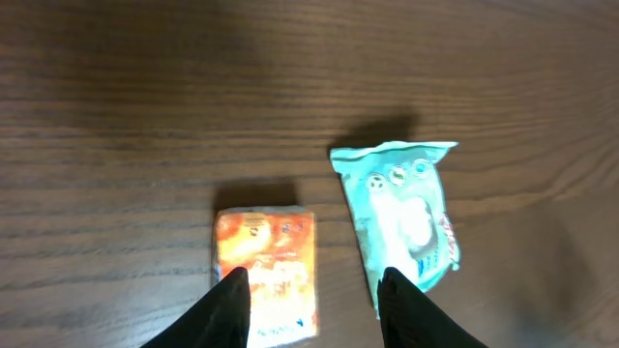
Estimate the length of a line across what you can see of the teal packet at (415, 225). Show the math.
True size ≈ 10.7 cm
Opposite edges: (390, 141), (433, 286)
Apparent size = sqrt((433 - 390)^2 + (286 - 141)^2) = 151 px
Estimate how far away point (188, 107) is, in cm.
16.8
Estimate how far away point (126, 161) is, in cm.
15.7
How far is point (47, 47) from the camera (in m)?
0.140
